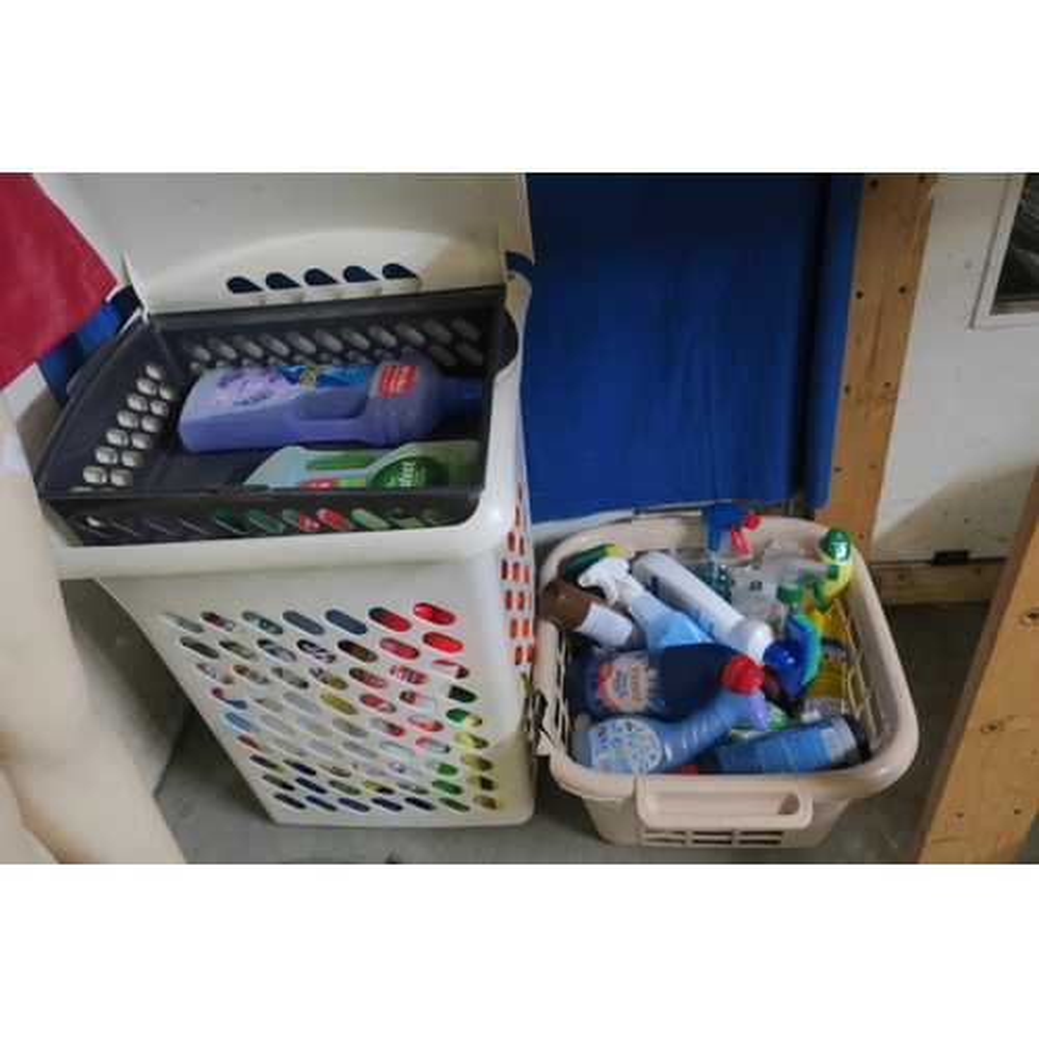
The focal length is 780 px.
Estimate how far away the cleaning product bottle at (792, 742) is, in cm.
91.0
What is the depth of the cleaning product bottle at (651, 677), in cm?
98.4
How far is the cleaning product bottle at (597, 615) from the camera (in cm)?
103.6
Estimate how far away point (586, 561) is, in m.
1.099
